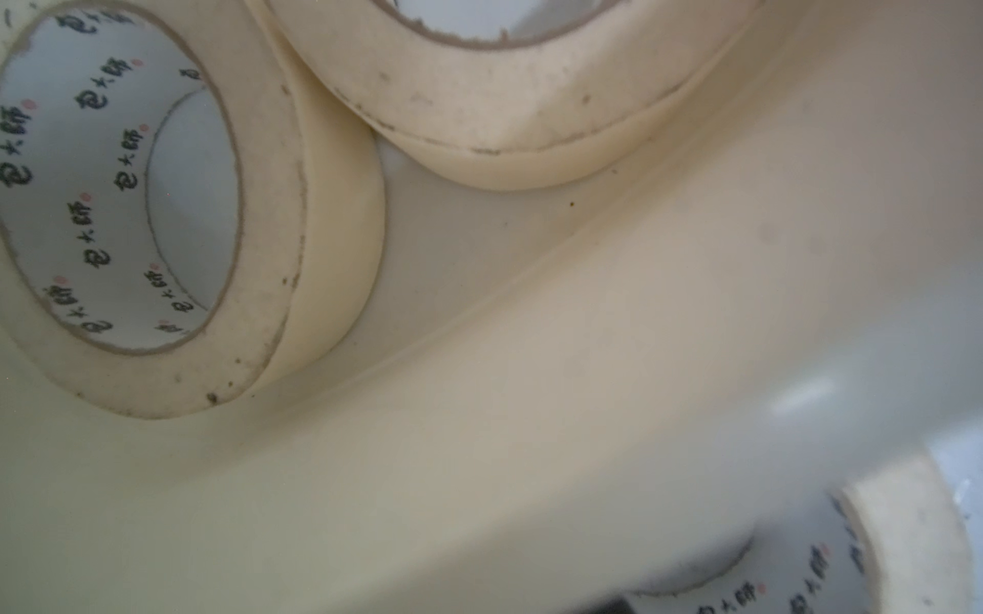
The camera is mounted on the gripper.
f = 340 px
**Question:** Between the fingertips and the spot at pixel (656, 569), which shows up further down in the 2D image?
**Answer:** the spot at pixel (656, 569)

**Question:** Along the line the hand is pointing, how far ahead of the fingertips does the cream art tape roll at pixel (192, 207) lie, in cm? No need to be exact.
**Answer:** 6

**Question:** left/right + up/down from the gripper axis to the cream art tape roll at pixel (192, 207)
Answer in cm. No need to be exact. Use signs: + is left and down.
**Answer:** (+11, -6)

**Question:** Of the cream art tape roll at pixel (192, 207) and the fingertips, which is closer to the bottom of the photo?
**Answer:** the fingertips

